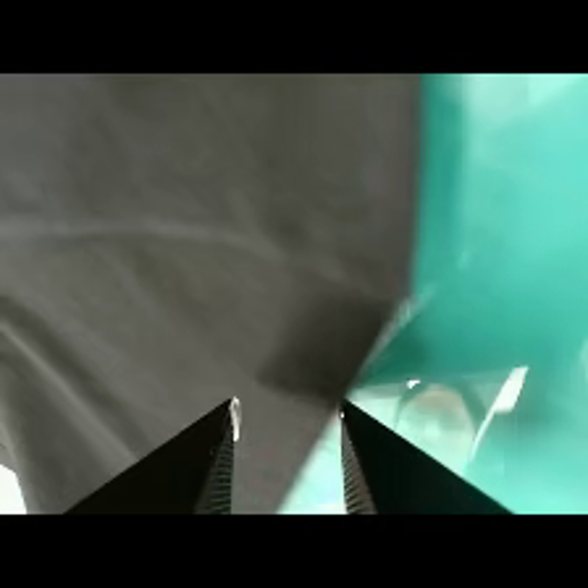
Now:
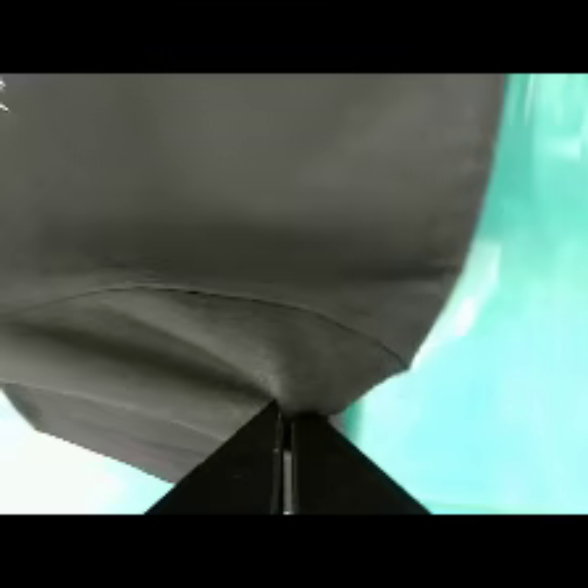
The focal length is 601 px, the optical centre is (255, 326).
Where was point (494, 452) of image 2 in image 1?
out of view
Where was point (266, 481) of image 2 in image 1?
on the gripper
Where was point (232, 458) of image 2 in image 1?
on the gripper
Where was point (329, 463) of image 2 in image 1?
on the gripper
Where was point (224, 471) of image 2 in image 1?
on the gripper
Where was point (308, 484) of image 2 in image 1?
on the gripper
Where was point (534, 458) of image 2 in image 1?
out of view
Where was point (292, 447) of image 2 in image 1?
on the gripper
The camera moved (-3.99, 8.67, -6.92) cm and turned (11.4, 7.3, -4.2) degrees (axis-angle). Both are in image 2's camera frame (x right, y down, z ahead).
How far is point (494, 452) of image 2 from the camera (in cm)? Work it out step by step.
Same point in image 1: out of view, so can't triangulate
Depth ≈ 28.7 cm
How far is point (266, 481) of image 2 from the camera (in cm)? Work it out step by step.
Same point in image 1: it moves with the camera, so can't triangulate
Depth ≈ 11.5 cm
